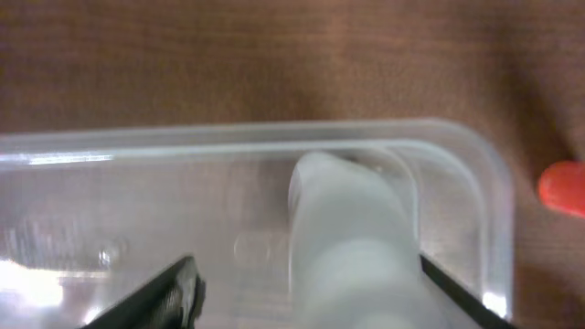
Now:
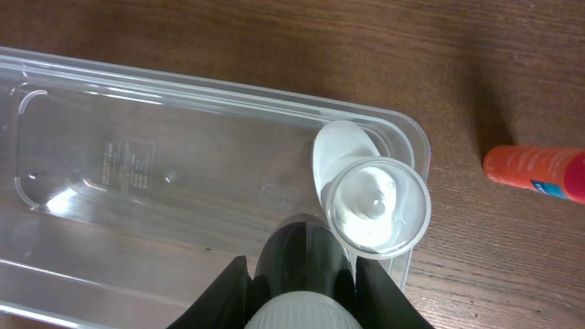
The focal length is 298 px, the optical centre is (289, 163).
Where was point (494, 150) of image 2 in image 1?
[549, 170]
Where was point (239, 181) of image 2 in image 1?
[219, 261]
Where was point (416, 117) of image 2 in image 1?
[443, 142]
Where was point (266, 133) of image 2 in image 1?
[246, 193]
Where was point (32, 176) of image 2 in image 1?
out of view
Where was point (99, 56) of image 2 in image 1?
out of view
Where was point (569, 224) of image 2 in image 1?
out of view
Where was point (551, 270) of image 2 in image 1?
out of view
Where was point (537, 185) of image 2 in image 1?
out of view
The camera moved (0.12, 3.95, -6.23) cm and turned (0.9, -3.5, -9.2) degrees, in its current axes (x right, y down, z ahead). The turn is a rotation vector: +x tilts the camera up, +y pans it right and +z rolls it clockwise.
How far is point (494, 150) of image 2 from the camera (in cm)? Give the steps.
Match in image 1: (549, 170)
Lens distortion: small
Without the rotation = (549, 170) rotated by (-0.9, 3.5, 9.2) degrees = (578, 221)
Parallax in x = 578 - 494 = 84 px
Pixels from centre = 578 - 289 = 289 px
Depth = (focal length * move right - pixels from centre * move ahead) / parallax = (298 * 0.12 - 289 * (-6.23)) / 84 = (35.76 - (-1800.47)) / 84 = 1836.23 / 84 = 21.9 cm
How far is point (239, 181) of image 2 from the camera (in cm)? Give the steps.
Match in image 1: (219, 261)
Lens distortion: small
Without the rotation = (219, 261) rotated by (-0.9, 3.5, 9.2) degrees = (223, 254)
Parallax in y = 254 - 181 = 73 px
Pixels from centre = 254 - 163 = 91 px
Depth = (focal length * move down - pixels from centre * move ahead) / parallax = (298 * 3.95 - 91 * (-6.23)) / 73 = (1177.1 - (-566.93)) / 73 = 1744.03 / 73 = 23.9 cm
